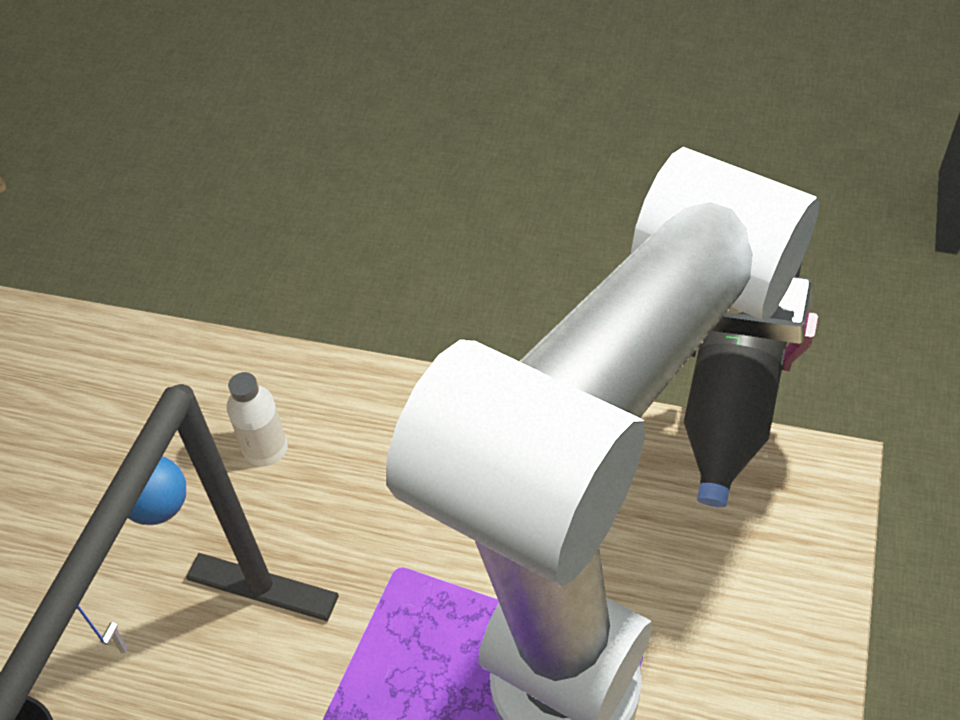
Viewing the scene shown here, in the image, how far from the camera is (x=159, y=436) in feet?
3.106

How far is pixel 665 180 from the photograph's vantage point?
98.3 centimetres

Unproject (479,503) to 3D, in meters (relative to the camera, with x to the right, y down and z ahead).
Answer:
(0.000, 0.082, 0.692)

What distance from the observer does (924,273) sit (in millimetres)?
2363

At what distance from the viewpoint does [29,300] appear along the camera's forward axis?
1515 millimetres

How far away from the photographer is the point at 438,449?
2.291 feet

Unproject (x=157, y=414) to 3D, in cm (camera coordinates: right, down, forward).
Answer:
(-25.4, 4.3, 95.6)

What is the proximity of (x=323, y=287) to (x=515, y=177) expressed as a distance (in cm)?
48.4

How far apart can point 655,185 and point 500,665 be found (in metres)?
0.438

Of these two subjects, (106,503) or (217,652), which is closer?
(106,503)

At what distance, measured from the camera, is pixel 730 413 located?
3.952ft

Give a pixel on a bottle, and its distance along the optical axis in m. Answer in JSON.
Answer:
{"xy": [255, 421], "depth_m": 1.282}

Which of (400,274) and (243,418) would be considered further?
(400,274)

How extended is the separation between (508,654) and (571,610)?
0.646ft

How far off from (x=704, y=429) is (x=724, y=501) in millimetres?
74

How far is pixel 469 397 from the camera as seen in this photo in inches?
27.64

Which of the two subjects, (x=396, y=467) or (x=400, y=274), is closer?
(x=396, y=467)

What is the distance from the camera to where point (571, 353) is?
2.513 feet
